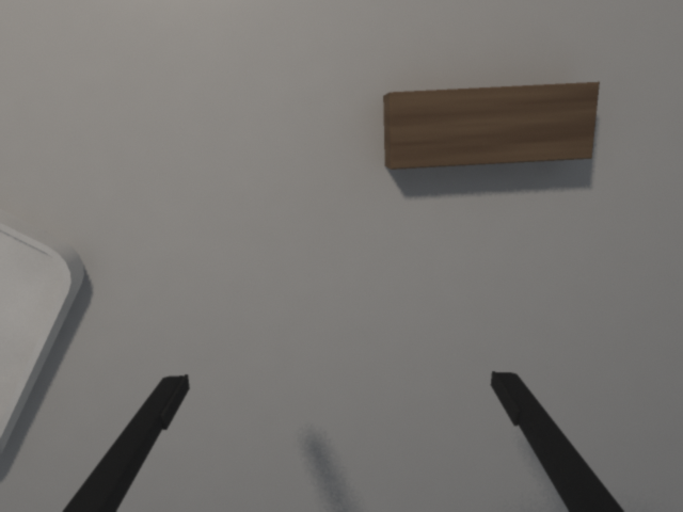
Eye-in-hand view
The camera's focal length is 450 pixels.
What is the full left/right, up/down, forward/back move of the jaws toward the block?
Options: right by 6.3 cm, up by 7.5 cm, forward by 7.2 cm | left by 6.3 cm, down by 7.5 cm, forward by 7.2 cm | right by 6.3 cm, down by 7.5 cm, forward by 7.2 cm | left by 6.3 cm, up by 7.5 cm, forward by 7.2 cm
right by 6.3 cm, up by 7.5 cm, forward by 7.2 cm
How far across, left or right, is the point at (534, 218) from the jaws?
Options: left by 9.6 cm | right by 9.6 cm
right by 9.6 cm
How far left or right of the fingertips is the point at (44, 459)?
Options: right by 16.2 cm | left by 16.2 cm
left by 16.2 cm
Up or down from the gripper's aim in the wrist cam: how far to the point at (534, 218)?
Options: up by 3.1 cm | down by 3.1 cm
up by 3.1 cm
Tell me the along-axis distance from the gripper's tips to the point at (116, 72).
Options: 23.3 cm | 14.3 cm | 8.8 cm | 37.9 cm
8.8 cm
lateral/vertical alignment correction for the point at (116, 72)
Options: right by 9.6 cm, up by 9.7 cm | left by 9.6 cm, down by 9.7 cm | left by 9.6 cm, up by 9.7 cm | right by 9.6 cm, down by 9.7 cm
left by 9.6 cm, up by 9.7 cm
